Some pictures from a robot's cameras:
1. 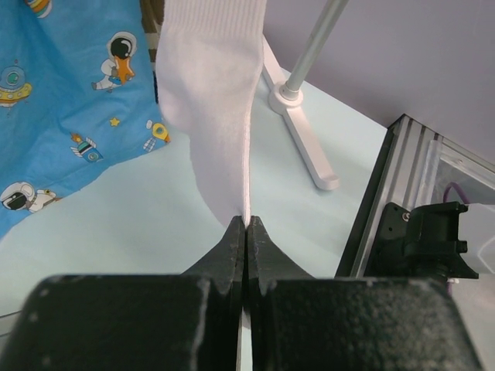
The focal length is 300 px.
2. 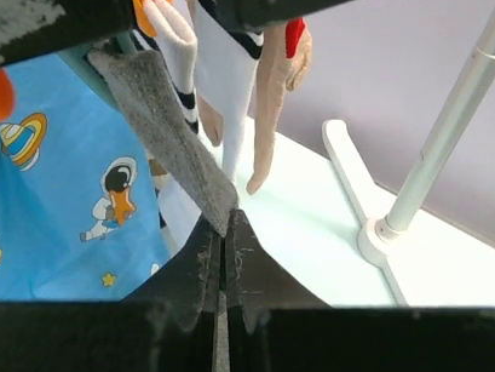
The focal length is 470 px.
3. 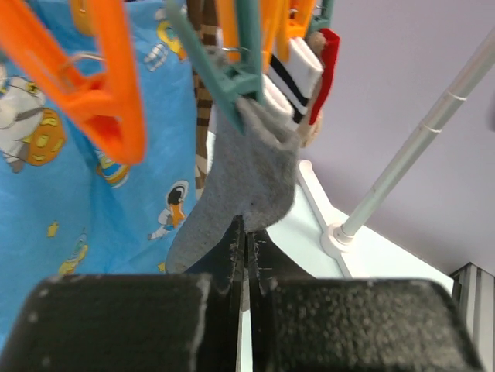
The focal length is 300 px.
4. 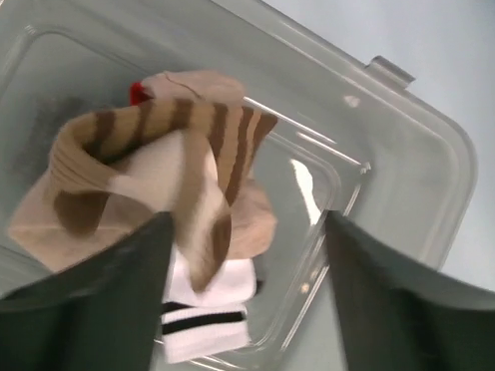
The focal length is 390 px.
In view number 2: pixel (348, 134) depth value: 63.3 cm
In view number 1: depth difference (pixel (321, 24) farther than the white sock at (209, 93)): 21.8 cm
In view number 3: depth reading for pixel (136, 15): 20.2 cm
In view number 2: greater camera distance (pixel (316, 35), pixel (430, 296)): Pixel (316, 35)
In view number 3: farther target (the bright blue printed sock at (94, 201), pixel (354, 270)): Pixel (354, 270)
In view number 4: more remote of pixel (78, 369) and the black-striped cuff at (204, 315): The black-striped cuff at (204, 315)
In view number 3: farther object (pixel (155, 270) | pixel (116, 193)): Pixel (155, 270)
